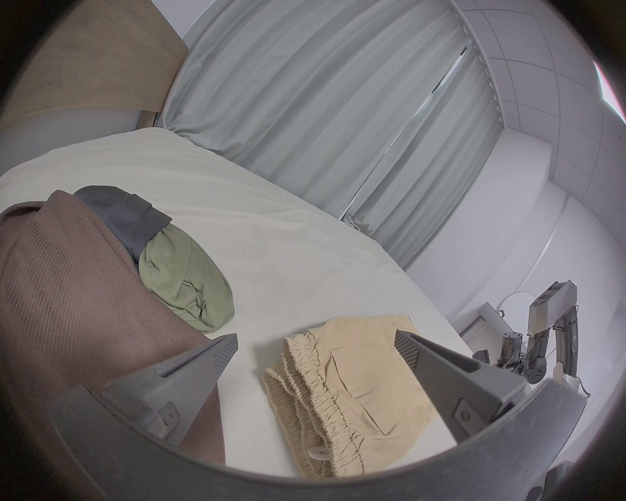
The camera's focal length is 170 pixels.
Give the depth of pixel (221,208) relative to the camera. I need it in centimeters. 36.6 centimeters
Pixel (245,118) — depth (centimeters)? 75.7 centimeters
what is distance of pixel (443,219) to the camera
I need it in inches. 68.5 inches
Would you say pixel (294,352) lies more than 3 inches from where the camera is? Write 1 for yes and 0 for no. 1
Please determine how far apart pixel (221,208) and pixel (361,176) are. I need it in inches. 44.5 inches
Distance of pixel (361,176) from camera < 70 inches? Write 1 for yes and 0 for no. 1
